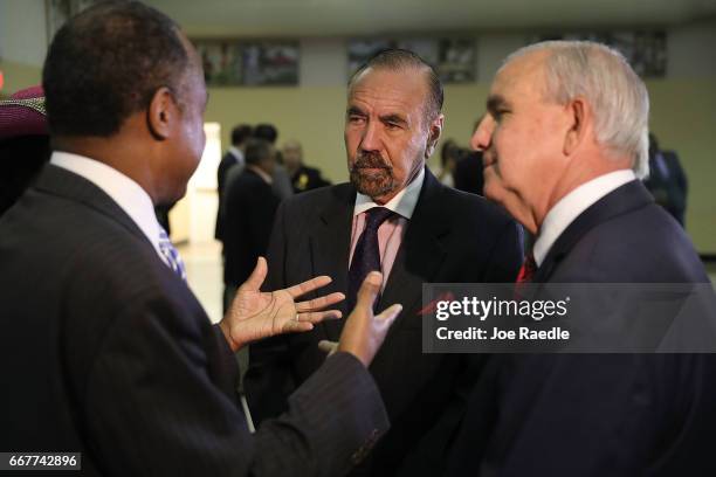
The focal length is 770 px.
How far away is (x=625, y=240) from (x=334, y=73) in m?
12.7

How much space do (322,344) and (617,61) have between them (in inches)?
29.5

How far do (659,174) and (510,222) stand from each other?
553cm

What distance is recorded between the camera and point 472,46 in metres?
13.1

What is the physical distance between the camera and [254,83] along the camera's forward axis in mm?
13875

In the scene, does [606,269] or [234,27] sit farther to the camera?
[234,27]

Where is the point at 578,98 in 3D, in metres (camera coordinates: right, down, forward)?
(0.38, -0.24, 1.35)

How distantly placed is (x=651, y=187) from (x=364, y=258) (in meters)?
5.72

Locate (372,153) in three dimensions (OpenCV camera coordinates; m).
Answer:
(0.04, -0.23, 2.09)

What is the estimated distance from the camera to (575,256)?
127cm

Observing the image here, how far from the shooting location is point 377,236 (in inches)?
83.3

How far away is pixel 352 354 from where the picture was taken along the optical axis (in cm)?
135

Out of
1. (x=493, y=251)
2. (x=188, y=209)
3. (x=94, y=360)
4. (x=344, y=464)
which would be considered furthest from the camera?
(x=188, y=209)

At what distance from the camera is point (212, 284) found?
31.9ft

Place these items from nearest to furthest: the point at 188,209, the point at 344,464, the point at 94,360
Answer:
the point at 94,360, the point at 344,464, the point at 188,209

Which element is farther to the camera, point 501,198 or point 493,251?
point 493,251

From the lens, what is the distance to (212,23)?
11.8m

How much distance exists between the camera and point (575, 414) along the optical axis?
3.88 feet

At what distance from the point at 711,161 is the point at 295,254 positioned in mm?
11997

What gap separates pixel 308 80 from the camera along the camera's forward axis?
44.9 ft

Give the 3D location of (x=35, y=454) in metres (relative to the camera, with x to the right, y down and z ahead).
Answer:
(-0.47, 0.32, 1.13)

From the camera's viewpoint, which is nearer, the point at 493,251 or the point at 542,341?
the point at 542,341

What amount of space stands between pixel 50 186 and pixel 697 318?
1.07 meters
